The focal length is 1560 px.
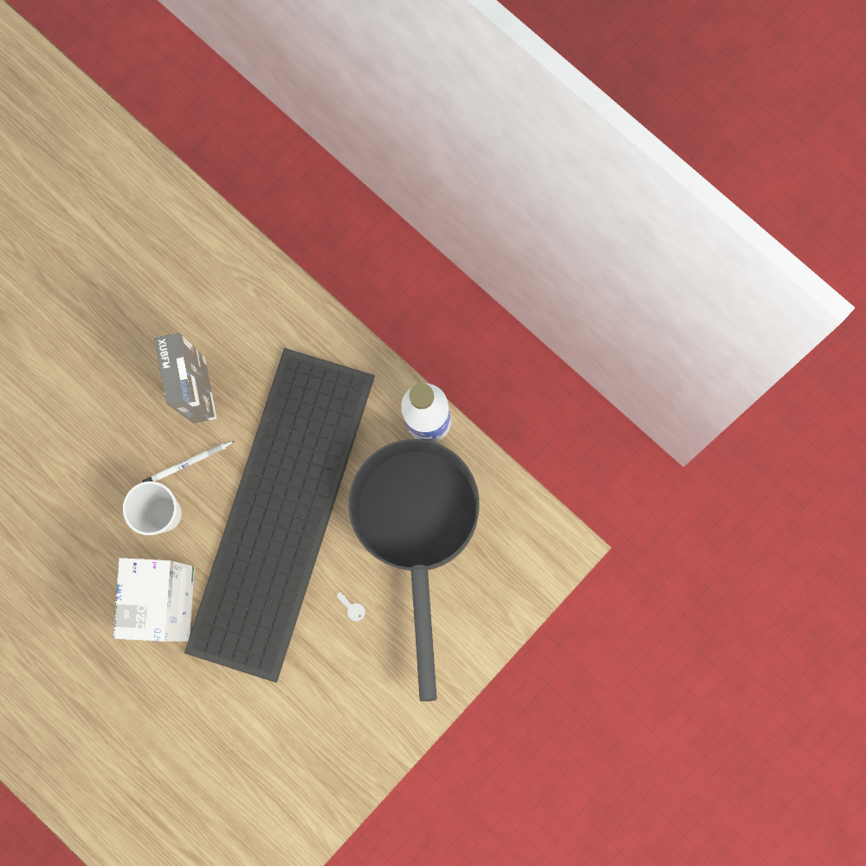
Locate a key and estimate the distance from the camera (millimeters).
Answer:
(352, 608), 2094 millimeters

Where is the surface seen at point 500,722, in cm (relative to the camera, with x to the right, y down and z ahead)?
(11.9, 51.5, 277.2)

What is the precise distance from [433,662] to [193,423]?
1.560 ft

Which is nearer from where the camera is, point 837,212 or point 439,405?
point 439,405

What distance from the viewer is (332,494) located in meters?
2.10

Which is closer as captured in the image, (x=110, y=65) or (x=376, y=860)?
(x=376, y=860)

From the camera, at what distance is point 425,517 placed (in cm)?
210.5

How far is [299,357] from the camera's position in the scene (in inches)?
83.90

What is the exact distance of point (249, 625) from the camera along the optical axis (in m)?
2.08

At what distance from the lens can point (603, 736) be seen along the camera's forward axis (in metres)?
2.76

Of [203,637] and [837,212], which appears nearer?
[203,637]

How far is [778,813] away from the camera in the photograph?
273.4cm

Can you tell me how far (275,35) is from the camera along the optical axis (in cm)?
243.4

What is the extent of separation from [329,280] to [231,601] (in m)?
0.95

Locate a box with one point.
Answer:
[153, 600]

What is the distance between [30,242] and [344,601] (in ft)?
2.19

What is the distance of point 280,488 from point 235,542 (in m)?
0.09

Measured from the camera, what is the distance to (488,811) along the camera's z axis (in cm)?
275.3

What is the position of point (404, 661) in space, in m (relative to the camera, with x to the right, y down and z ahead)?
(-0.038, 0.305, 2.085)
